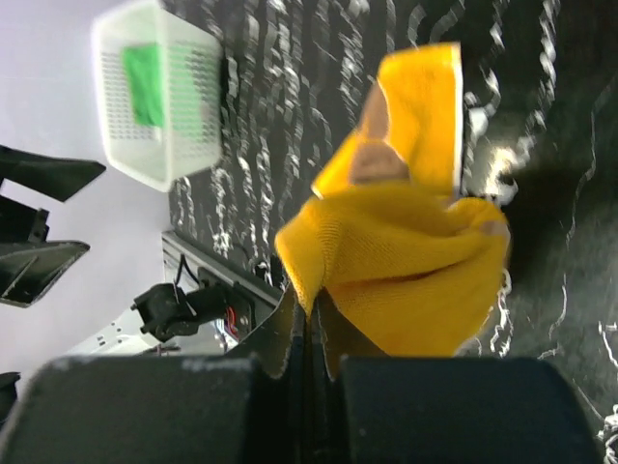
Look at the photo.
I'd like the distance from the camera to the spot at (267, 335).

0.088 meters

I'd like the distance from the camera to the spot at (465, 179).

0.321 meters

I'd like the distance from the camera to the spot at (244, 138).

0.567 meters

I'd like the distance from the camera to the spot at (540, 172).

0.276 meters

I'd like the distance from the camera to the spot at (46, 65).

0.682 meters

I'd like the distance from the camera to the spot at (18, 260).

0.285 meters

